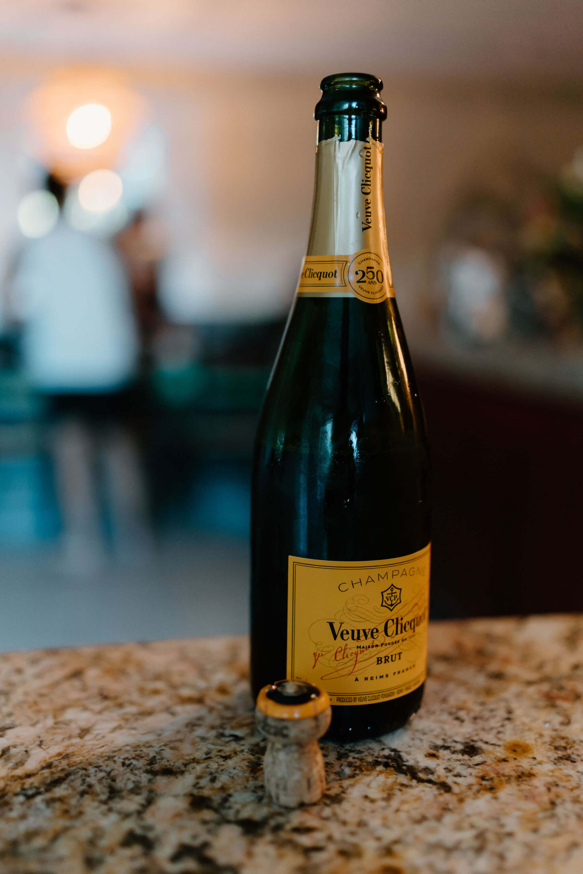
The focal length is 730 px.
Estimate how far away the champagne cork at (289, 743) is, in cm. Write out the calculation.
Endpoints: (292, 679), (292, 807)
True span ≈ 6.7 cm
Span in the image = 807 − 679 = 128 px
Distance = focal length × true span ÷ span in the image = 730 × 6.7 ÷ 128 = 38.2 cm
